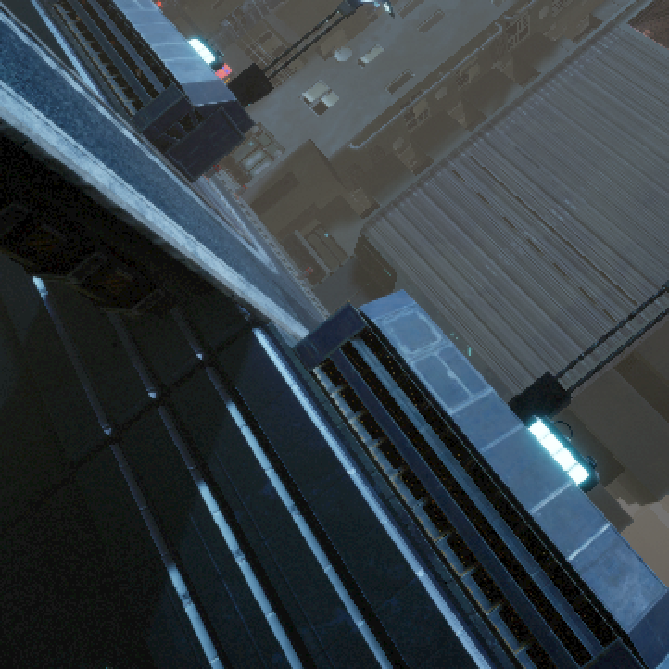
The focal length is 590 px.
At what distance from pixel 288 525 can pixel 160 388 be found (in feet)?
10.3

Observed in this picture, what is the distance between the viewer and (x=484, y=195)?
20.7 metres

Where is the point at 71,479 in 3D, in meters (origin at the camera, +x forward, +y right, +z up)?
(9.86, -4.21, -2.28)

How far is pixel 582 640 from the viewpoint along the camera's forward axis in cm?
702

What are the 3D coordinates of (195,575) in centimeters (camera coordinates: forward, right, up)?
(832, -186, -321)

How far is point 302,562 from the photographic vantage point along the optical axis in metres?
7.88

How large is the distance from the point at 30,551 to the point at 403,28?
25131mm

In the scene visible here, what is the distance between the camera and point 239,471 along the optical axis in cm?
853

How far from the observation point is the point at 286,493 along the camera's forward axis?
8.29m

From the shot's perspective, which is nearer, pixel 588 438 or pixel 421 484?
pixel 421 484

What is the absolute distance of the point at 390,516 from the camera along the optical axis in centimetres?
795

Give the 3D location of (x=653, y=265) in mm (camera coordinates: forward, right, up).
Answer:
(18102, 9975, 2184)

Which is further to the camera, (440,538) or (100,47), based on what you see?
(100,47)

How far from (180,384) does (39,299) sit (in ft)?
11.2

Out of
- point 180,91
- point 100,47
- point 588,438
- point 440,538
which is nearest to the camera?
point 440,538

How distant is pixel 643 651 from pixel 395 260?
1551 cm

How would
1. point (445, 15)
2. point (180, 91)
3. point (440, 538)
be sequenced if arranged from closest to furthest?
point (440, 538) < point (180, 91) < point (445, 15)

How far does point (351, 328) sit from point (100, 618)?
17.8 ft

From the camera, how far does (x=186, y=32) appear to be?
1208 inches

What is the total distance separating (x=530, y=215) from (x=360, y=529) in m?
15.2

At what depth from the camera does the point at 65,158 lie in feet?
18.4

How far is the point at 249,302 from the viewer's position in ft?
29.0

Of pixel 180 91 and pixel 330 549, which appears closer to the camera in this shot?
pixel 330 549
